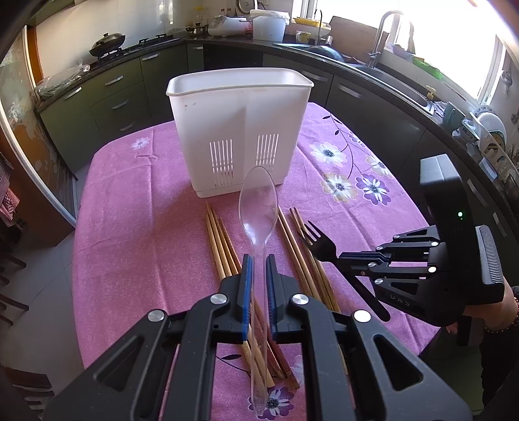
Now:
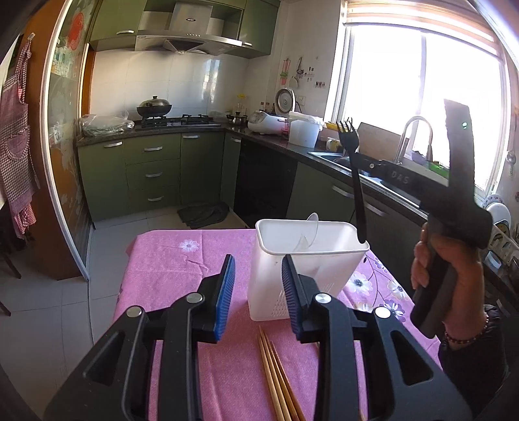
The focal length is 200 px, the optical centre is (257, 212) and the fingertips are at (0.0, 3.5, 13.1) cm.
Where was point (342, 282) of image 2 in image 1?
[288, 134]
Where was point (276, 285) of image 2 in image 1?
[200, 140]
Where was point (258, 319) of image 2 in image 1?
[205, 195]
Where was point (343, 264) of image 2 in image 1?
[278, 105]
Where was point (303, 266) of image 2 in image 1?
[221, 107]
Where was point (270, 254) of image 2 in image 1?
[175, 96]
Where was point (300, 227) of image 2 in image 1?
[225, 76]
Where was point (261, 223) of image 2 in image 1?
[179, 79]
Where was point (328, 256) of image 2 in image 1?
[251, 90]
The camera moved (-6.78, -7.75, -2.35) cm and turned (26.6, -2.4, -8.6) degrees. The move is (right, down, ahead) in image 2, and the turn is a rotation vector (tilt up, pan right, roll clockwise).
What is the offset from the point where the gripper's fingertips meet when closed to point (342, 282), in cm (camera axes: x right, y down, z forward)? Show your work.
Match in image 1: (288, 134)
Lens distortion: too large to triangulate
Depth by eye ≈ 25.3 cm
Right of the camera ≈ 12.0 cm
Down from the camera ≈ 10.0 cm
Offset = (right, down, depth) - fingertips = (12.0, 10.0, 25.3) - (0.0, 3.5, 13.1) = (12.0, 6.5, 12.2) cm
Is that point where the fingertips would close? no
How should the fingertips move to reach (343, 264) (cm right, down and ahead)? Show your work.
Match in image 1: (278, 105)
Lens distortion: too large to triangulate
Depth by eye ≈ 22.6 cm
Right of the camera ≈ 10.6 cm
Down from the camera ≈ 6.5 cm
Offset = (right, down, depth) - fingertips = (10.6, 6.5, 22.6) - (0.0, 3.5, 13.1) = (10.6, 3.0, 9.5) cm
Is that point where the fingertips would close? no
